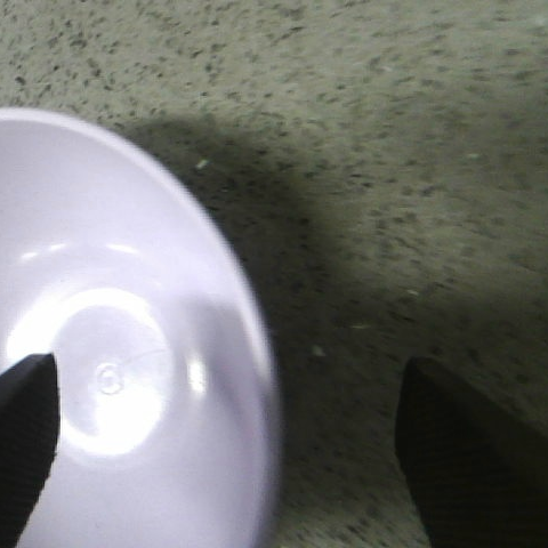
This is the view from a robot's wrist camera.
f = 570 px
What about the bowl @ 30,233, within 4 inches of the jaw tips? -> yes
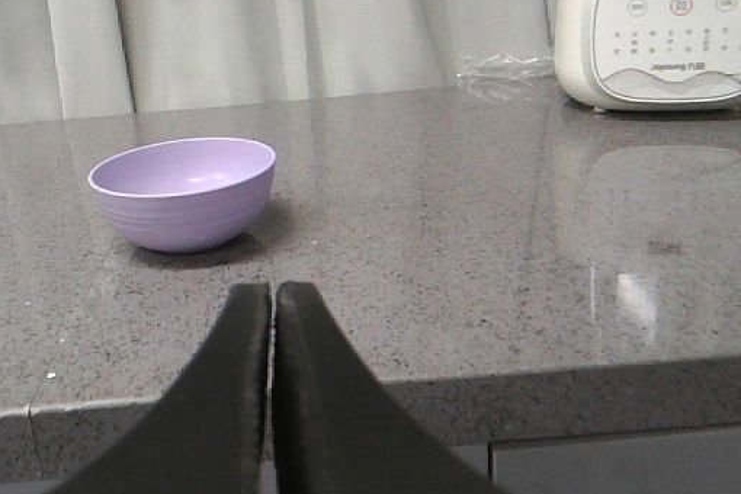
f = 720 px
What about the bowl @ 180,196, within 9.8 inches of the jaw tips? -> no
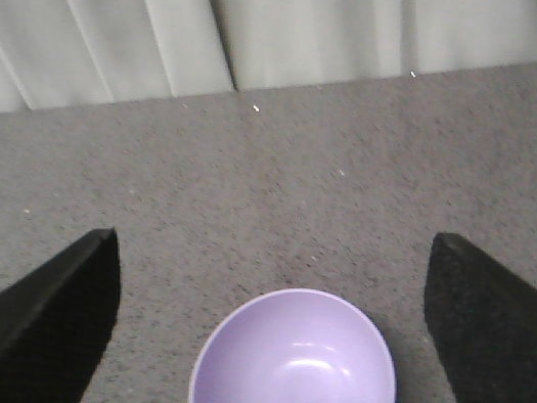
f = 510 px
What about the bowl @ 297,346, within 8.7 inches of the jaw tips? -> no
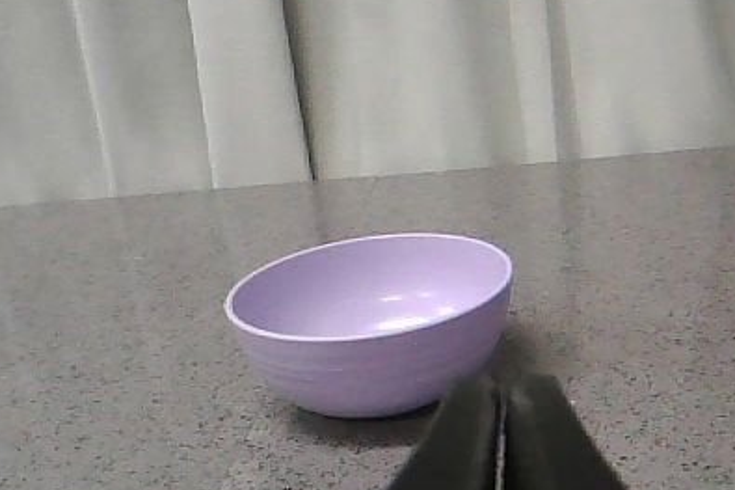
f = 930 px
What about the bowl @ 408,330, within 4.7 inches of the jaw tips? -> no
